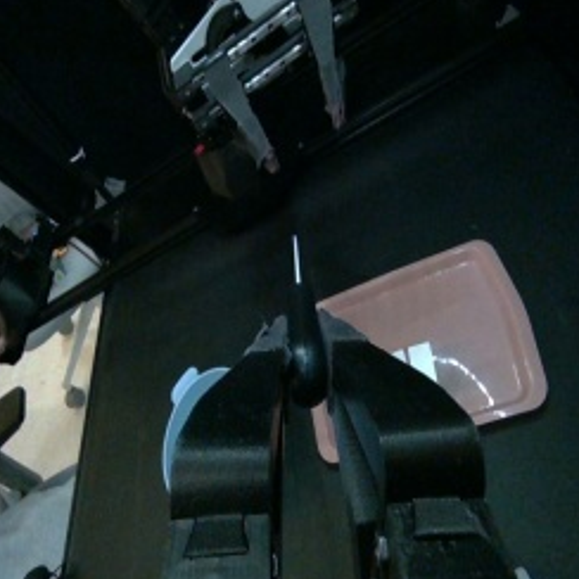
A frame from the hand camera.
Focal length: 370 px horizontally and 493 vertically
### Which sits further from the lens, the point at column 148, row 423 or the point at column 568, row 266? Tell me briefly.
It would be the point at column 148, row 423.

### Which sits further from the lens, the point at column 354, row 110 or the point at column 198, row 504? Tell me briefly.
It would be the point at column 354, row 110.

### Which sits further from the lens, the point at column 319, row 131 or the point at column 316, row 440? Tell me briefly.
It would be the point at column 319, row 131.

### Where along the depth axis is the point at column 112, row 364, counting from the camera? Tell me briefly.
Estimated at 57.1 cm.

